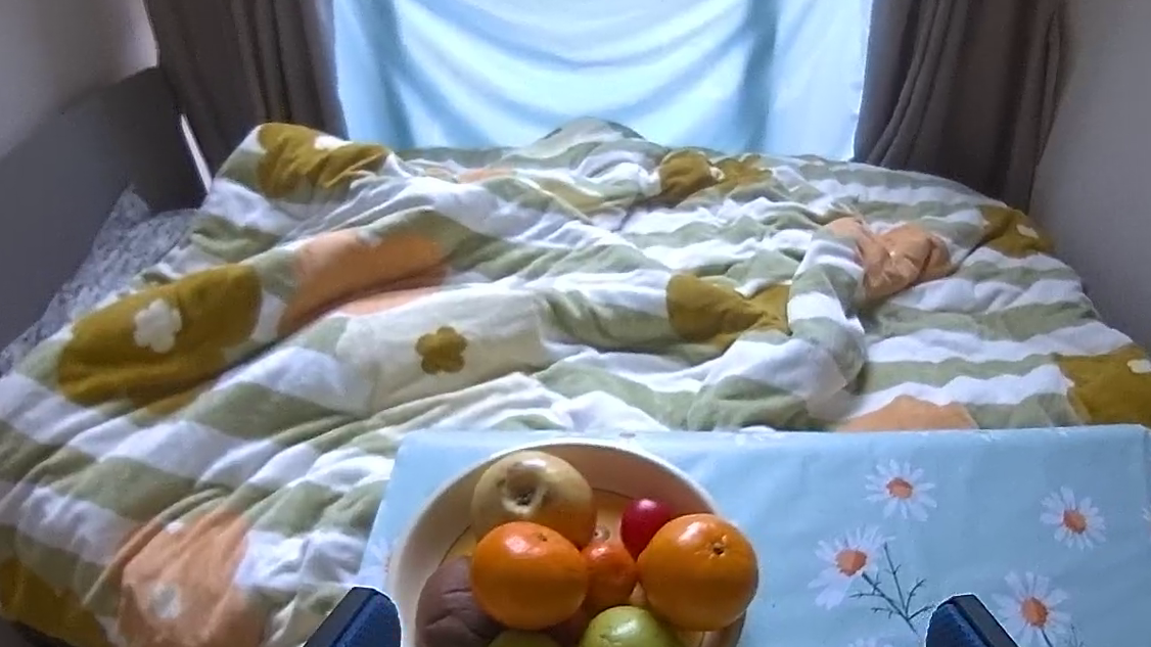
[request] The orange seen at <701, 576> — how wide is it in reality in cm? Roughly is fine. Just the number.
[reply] 6
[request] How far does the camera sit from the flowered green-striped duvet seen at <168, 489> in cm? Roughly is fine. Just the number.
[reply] 59
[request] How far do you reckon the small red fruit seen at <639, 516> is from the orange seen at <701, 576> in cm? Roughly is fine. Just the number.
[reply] 8
